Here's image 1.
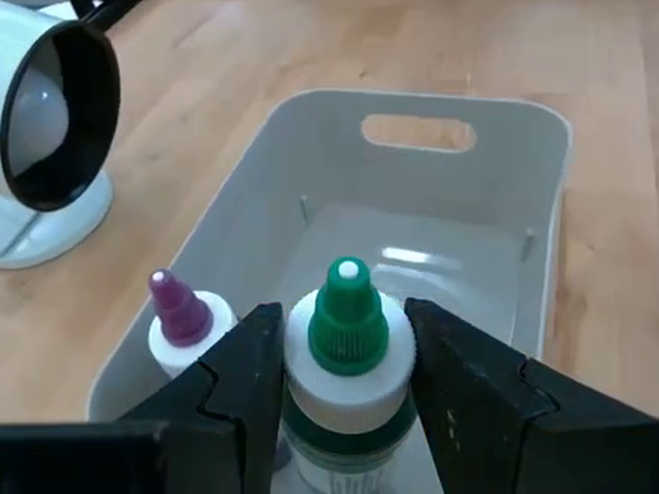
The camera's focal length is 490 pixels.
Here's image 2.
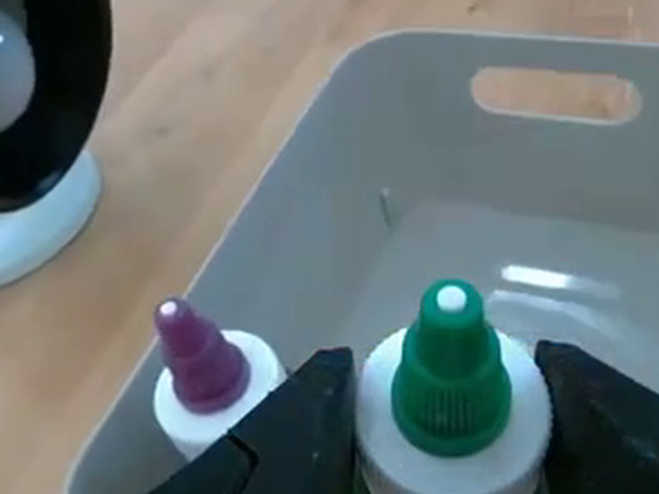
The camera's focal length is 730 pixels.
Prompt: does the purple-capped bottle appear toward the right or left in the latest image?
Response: Left.

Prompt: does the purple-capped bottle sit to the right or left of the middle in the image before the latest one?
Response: Left.

